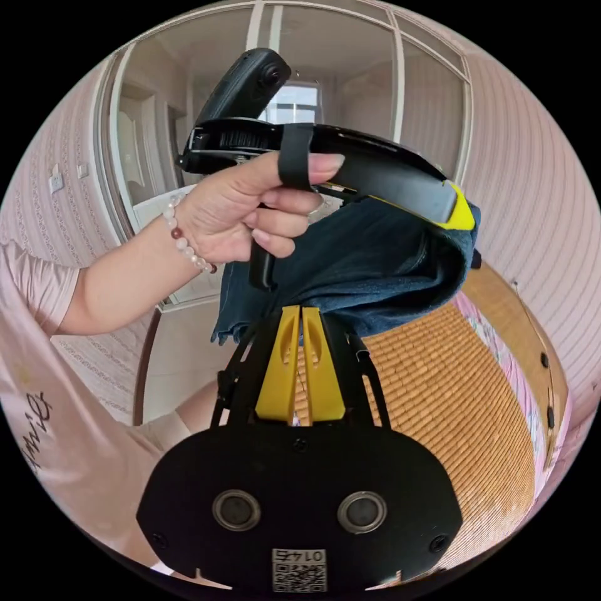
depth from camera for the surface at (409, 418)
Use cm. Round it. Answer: The camera is 42 centimeters from the surface at (409, 418).
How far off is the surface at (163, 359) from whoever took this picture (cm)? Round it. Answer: 114 centimeters from the camera.
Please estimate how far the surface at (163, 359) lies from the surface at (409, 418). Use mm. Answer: ~1620 millimeters
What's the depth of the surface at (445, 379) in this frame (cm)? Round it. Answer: Maybe 49 centimeters.
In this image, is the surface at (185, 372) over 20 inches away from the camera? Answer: Yes
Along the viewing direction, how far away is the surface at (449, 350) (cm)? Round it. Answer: Maybe 56 centimeters.
